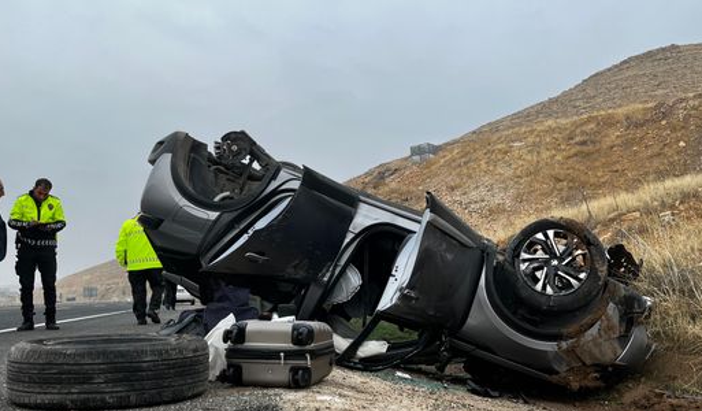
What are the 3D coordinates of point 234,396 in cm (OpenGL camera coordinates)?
(-57, -93, -349)

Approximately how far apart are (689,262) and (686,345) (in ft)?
4.52

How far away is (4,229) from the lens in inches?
307

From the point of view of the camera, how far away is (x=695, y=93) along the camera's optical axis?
35.1 meters

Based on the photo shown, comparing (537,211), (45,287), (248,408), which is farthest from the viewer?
(537,211)

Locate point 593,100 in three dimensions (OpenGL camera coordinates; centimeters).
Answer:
(1611, 695, -4853)

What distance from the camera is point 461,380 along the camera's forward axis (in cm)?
543

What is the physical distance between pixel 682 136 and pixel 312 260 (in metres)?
30.5

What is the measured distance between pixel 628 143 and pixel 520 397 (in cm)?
2985

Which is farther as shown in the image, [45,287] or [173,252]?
[45,287]

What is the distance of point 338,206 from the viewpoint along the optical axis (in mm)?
5075

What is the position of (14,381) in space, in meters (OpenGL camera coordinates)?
(-1.52, -0.79, -3.21)

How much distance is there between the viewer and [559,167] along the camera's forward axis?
32667 millimetres

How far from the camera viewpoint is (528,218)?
2651cm

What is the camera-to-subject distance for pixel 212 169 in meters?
5.84

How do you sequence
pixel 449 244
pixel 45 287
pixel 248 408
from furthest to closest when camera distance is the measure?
1. pixel 45 287
2. pixel 449 244
3. pixel 248 408

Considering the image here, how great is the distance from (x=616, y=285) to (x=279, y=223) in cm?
232

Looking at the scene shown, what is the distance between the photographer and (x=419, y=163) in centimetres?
4081

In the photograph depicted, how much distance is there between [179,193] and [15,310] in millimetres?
12981

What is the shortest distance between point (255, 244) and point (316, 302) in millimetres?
581

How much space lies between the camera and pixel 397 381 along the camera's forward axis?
487cm

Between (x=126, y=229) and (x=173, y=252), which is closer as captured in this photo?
(x=173, y=252)

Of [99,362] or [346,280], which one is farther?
[346,280]
